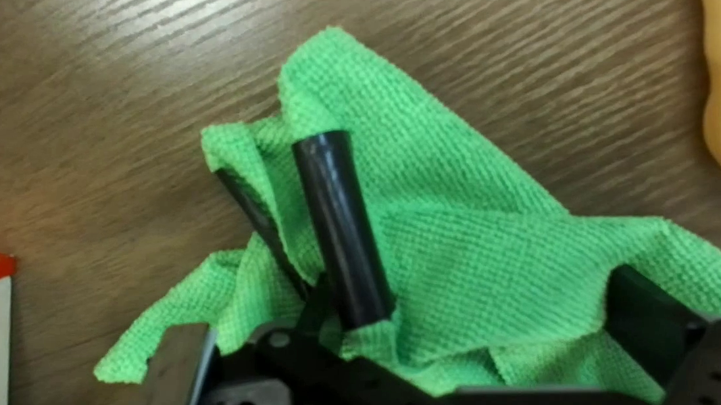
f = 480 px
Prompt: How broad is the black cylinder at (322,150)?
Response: About 1.5 cm

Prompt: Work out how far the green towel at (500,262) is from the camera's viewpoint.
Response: About 14.0 cm

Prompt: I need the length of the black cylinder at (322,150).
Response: About 5.3 cm

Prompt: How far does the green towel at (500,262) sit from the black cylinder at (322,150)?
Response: About 6.0 cm

